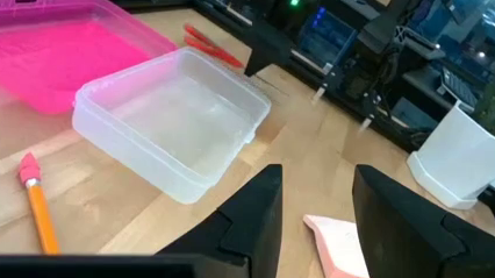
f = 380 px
Input: After turning the picture upside down, would the pink eraser at (335, 232) end up nearer the top edge than the orange pencil at (28, 166)?
Output: Yes.
Input: Which edge of the pink eraser at (335, 232), left or right as the camera sees it, should a person grab to hold it at the end farthest from the gripper?
Output: Right.
Input: Rotating the image by a half turn, which half holds the orange pencil at (28, 166), left or right?
Output: Right.
Input: If air were blown at the pink eraser at (335, 232) from the outside inward toward the photo's middle, which way would the pink eraser at (335, 232) be pushed, right or left?
Output: Left.
Input: With y measured upward from the image's bottom edge, which of the orange pencil at (28, 166) or the pink eraser at (335, 232) comes first when sorting by y ascending?
Output: The pink eraser.
